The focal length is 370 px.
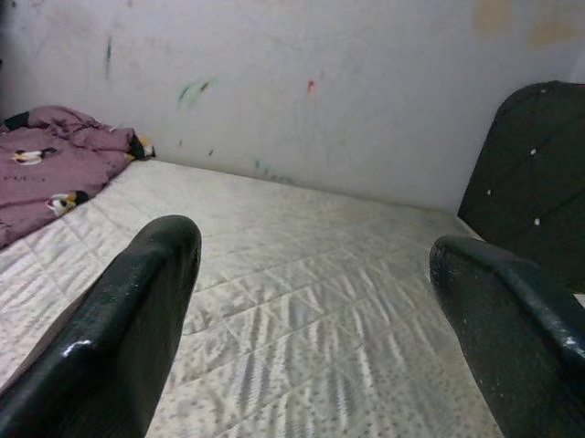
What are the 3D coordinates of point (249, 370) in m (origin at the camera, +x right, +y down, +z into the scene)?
(-0.072, 0.246, 0.599)

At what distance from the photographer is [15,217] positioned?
0.84 m

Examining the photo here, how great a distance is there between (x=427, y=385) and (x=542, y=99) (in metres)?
1.06

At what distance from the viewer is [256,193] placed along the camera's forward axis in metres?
1.34

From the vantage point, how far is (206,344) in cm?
63.3

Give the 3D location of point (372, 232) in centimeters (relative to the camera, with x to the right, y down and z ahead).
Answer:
(25.6, 4.8, 123.2)

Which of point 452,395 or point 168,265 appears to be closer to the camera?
point 168,265

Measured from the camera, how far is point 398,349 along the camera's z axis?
724 mm

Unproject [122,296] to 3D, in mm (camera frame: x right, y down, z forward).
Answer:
(-30, 14, 65)

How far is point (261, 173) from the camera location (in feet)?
4.94

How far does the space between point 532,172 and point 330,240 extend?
0.67 m

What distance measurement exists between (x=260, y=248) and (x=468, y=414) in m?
0.58

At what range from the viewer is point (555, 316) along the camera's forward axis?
0.202 feet

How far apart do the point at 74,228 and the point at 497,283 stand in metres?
0.99

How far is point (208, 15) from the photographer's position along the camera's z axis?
1300 mm

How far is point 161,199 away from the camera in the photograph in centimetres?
114.1

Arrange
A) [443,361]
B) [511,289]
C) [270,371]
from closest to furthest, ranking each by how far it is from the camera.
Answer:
[511,289] < [270,371] < [443,361]

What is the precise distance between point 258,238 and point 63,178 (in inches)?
23.03

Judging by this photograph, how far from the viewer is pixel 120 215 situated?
99.2 cm

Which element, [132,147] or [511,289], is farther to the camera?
[132,147]

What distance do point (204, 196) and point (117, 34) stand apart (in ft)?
2.22

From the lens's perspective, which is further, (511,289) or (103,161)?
(103,161)

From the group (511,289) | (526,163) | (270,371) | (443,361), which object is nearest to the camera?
(511,289)
